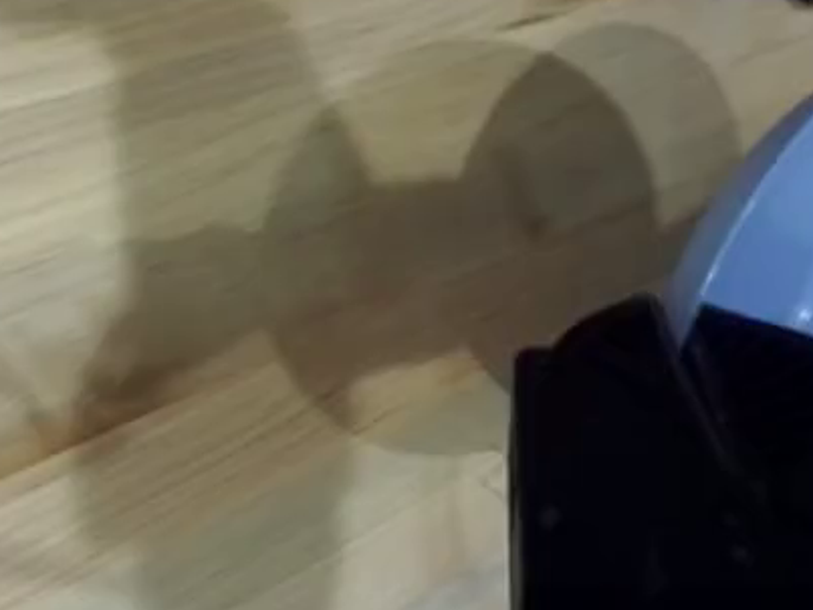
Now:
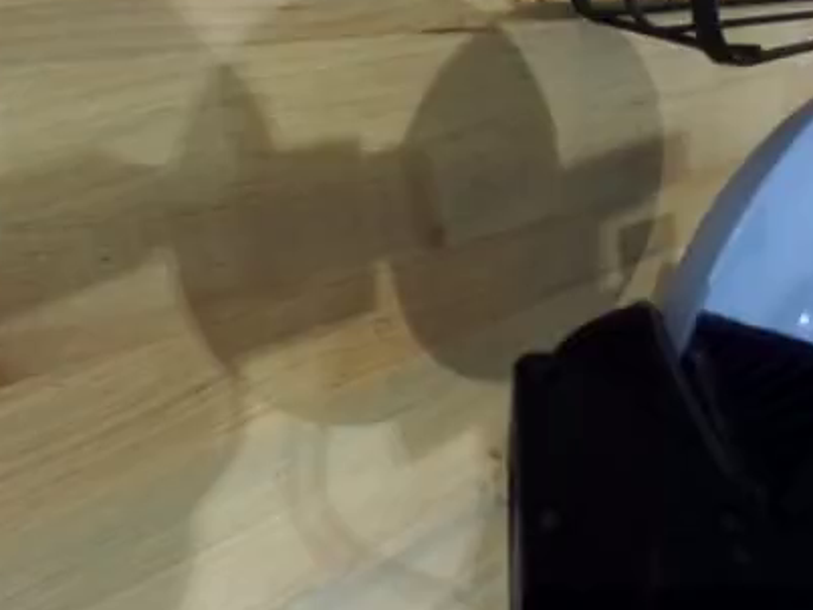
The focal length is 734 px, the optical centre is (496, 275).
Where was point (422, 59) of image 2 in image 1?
[502, 56]
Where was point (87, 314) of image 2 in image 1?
[223, 337]
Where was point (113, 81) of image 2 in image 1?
[218, 126]
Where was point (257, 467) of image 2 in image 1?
[390, 462]
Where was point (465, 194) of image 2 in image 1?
[561, 182]
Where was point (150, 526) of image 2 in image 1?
[301, 521]
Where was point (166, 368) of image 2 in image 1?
[297, 379]
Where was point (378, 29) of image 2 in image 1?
[455, 34]
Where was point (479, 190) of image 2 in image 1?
[575, 176]
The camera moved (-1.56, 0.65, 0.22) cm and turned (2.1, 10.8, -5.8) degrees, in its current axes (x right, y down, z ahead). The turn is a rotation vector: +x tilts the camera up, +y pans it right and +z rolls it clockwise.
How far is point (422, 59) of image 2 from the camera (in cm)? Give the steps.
Match in image 1: (502, 56)
Lens distortion: small
Corrected for the turn = (502, 56) rotated by (-2.1, -10.8, 5.8) degrees = (384, 77)
Shift in x = 384 - 422 = -38 px
Pixels from centre = 384 - 496 = -112 px
Depth = (focal length * move right - pixels from centre * move ahead) / shift = (734 * (-1.56) - (-112) * 0.22) / (-38) = (-1145.04 - (-24.64)) / (-38) = -1120.4 / (-38) = 29.5 cm
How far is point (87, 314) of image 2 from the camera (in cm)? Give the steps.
Match in image 1: (223, 337)
Lens distortion: small
Corrected for the turn = (223, 337) rotated by (-2.1, -10.8, 5.8) degrees = (43, 333)
Shift in x = 43 - 87 = -44 px
Pixels from centre = 43 - 496 = -453 px
Depth = (focal length * move right - pixels from centre * move ahead) / shift = (734 * (-1.56) - (-453) * 0.22) / (-44) = (-1145.04 - (-99.66)) / (-44) = -1045.38 / (-44) = 23.8 cm
